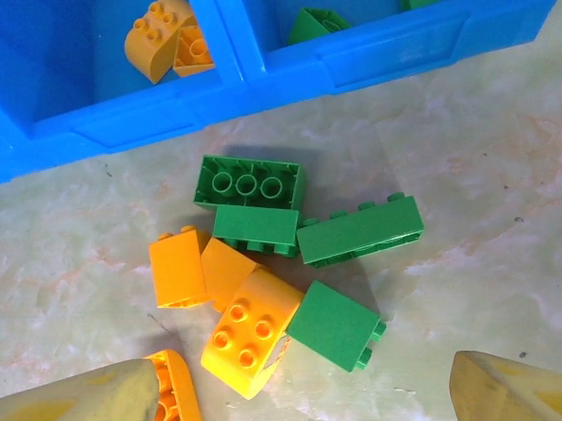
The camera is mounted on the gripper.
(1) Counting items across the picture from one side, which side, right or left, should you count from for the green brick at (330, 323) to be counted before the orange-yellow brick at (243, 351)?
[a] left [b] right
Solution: b
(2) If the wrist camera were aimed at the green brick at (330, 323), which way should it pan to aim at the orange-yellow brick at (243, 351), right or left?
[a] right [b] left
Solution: b
